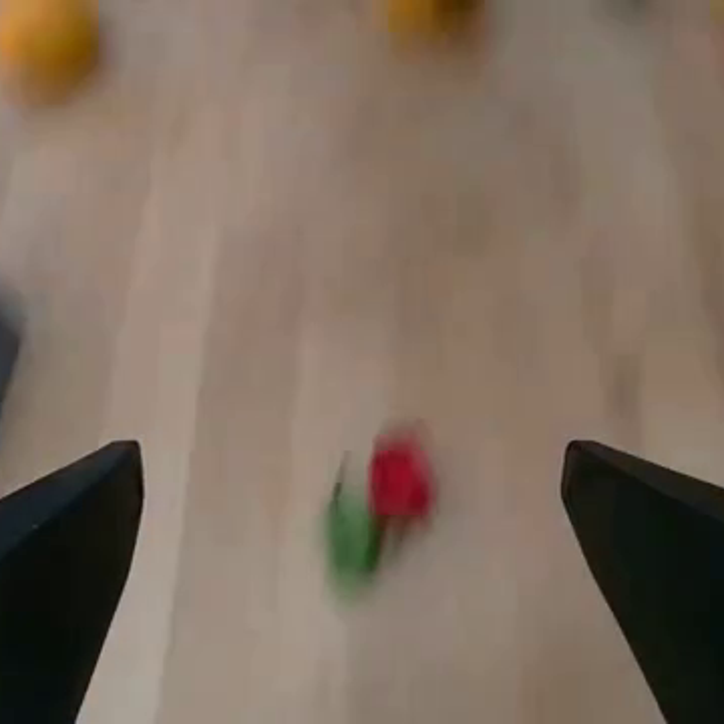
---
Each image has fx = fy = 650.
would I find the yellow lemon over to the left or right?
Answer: left
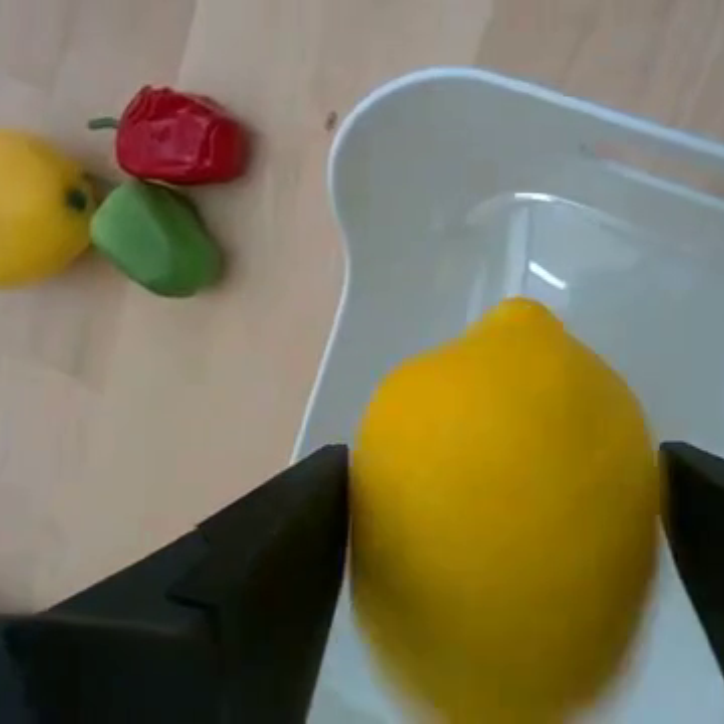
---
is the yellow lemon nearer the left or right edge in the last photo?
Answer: right
